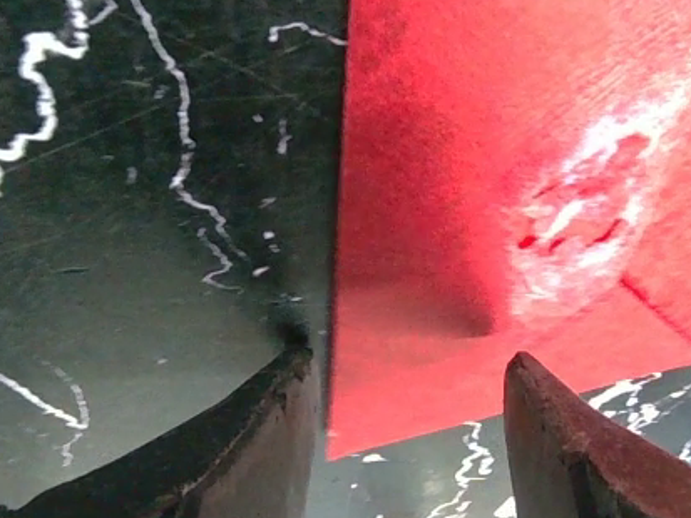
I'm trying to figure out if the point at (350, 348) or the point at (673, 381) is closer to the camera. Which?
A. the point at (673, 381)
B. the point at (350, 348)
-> B
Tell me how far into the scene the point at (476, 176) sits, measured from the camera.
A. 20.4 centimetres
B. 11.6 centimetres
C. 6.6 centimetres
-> B
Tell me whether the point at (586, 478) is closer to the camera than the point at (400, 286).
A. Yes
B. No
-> A
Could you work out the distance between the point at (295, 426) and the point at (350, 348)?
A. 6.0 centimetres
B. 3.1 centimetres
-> B
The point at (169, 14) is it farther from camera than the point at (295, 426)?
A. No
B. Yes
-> A
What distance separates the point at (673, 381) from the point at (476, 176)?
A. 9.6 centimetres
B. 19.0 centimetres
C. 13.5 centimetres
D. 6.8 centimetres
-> C
